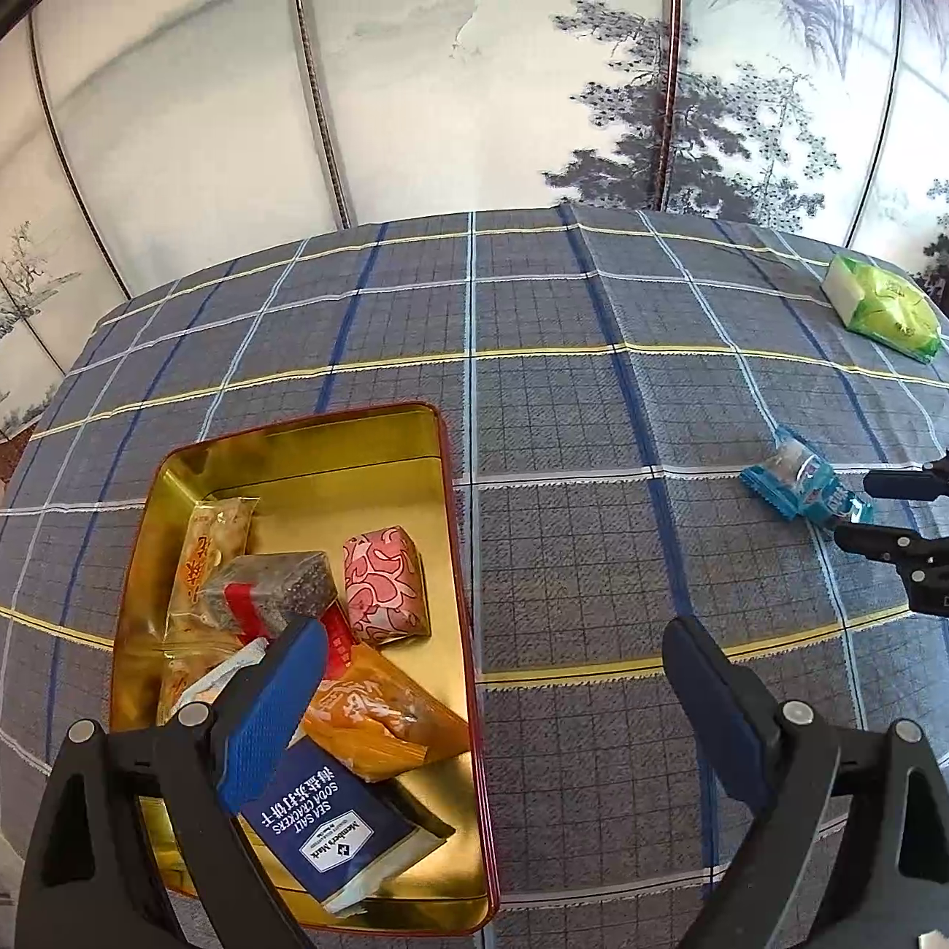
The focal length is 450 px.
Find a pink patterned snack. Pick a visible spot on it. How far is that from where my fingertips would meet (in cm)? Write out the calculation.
Where the fingertips would meet: pixel (494, 613), depth ≈ 13.1 cm
Pink patterned snack: pixel (385, 588), depth ≈ 19.2 cm
Forward = object depth - fingertip depth = 19.2 - 13.1 = 6.1 cm
Right of the fingertips ≈ -4.8 cm
Down from the fingertips ≈ 0.6 cm
Distance = sqrt(forward^2 + right^2 + down^2) = sqrt(6.1^2 + (-4.8)^2 + 0.6^2) = 7.8 cm
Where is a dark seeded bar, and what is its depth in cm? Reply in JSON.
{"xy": [279, 588], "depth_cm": 16.8}
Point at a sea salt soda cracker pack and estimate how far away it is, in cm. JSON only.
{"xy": [330, 825], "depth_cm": 13.3}
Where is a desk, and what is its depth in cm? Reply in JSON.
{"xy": [571, 329], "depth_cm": 32.3}
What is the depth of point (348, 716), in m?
0.141
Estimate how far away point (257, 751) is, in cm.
6.7
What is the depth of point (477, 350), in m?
0.313
